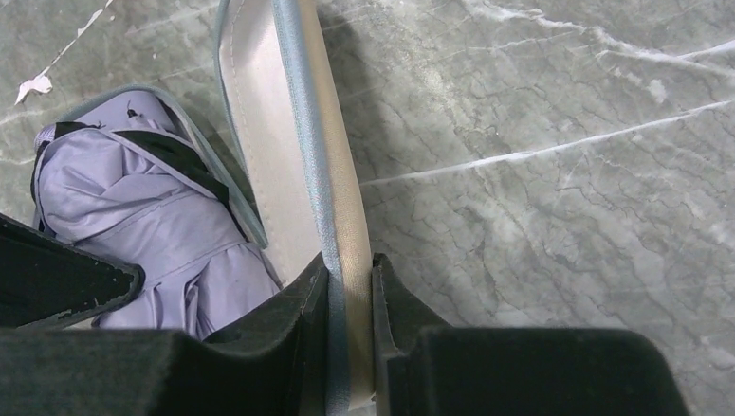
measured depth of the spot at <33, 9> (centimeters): 24.5
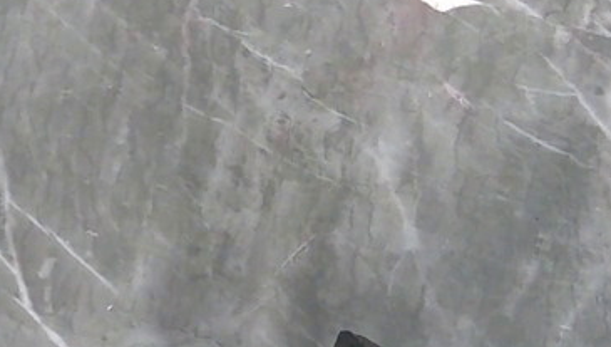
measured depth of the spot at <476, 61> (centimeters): 27.4
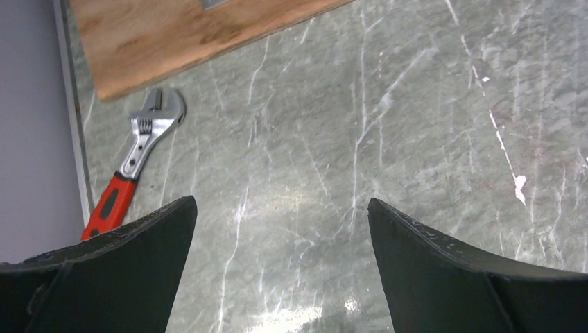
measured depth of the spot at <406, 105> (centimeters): 36.2
